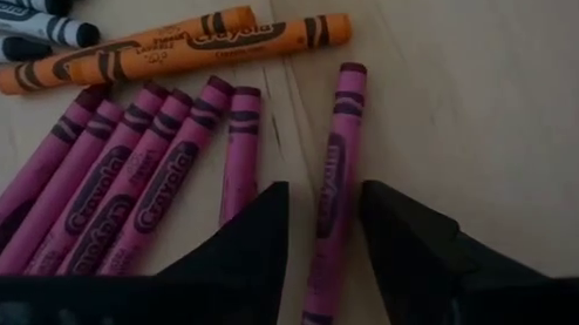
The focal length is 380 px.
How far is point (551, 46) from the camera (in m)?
0.114
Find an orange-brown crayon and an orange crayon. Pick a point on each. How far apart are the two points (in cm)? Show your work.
Orange-brown crayon: at (322, 31), depth ≈ 11.3 cm
Orange crayon: at (33, 76), depth ≈ 11.8 cm
Difference across the image ≈ 9.1 cm
Depth difference = 11.8 - 11.3 = 0.5 cm
Straight-line distance = √(difference across the image² + depth difference²) = √(9.1² + 0.5²) = 9.1 cm
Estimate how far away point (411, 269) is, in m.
0.078
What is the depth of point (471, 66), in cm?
11.5
